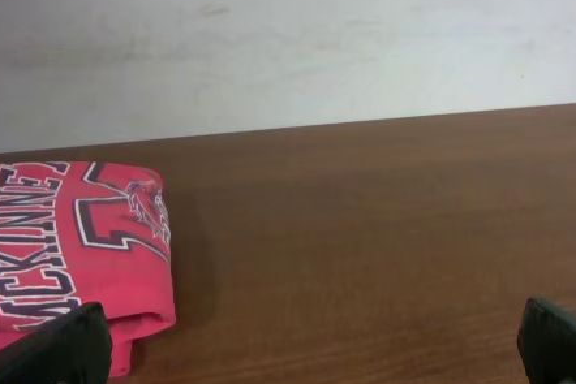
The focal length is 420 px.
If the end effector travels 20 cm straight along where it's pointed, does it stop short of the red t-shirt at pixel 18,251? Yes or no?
No
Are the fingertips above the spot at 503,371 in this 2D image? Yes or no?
Yes
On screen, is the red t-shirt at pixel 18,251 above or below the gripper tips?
Above
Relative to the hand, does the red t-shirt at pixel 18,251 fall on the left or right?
Left
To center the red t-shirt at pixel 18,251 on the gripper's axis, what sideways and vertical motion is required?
Left 19.4 cm, down 9.3 cm
